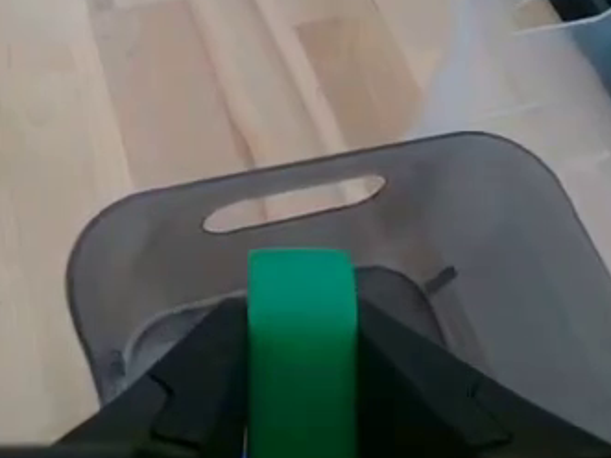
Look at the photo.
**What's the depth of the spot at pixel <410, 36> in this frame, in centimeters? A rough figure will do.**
30

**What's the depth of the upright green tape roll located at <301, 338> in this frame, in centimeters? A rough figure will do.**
9

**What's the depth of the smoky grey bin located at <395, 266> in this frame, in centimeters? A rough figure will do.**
24

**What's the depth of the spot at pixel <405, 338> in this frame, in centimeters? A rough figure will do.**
9

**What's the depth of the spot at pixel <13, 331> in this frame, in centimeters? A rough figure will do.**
20

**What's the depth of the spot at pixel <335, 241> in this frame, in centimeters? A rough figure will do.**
21

